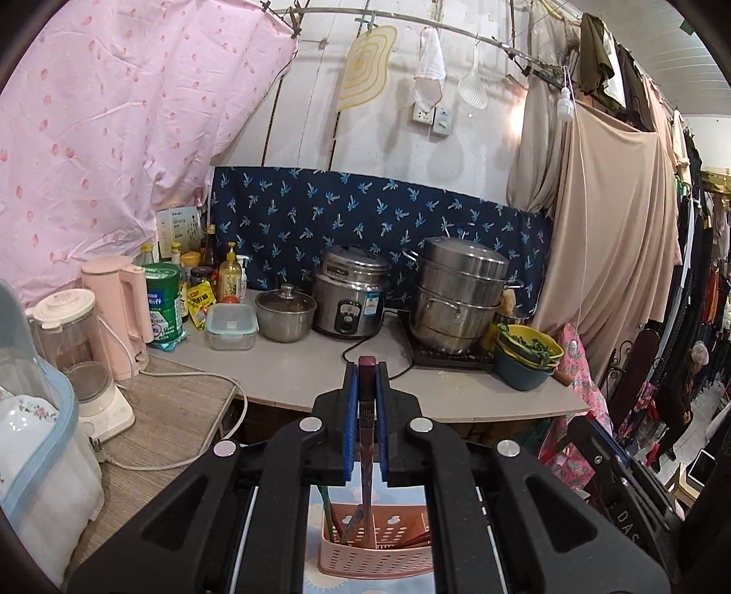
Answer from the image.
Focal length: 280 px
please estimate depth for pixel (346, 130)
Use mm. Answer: That's 1016 millimetres.
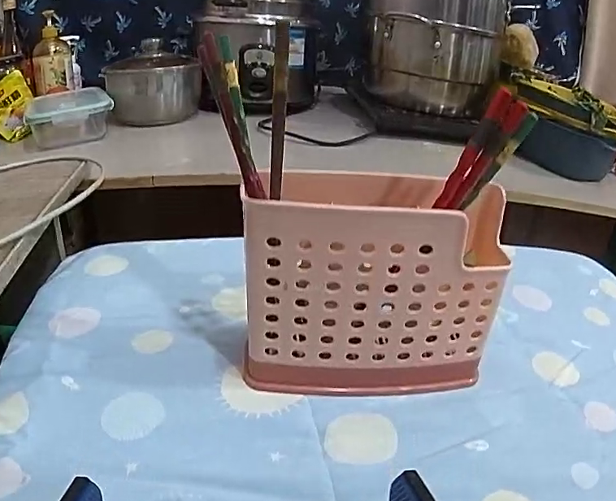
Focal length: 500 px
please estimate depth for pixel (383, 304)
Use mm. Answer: That's 332 millimetres.
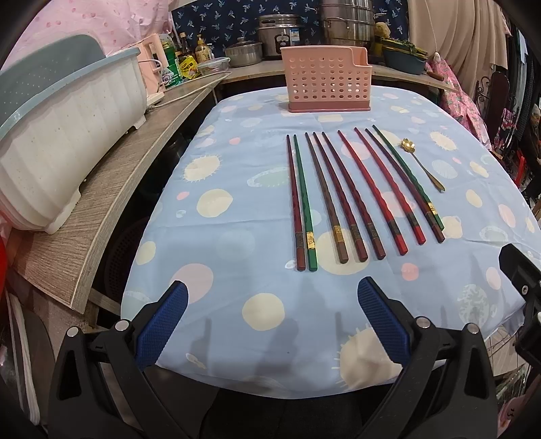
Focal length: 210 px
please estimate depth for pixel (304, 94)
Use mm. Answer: That's 370 millimetres.
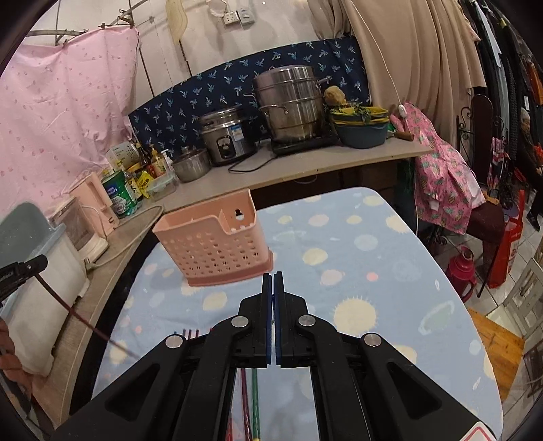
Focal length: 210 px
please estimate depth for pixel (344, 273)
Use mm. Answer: That's 334 millimetres.
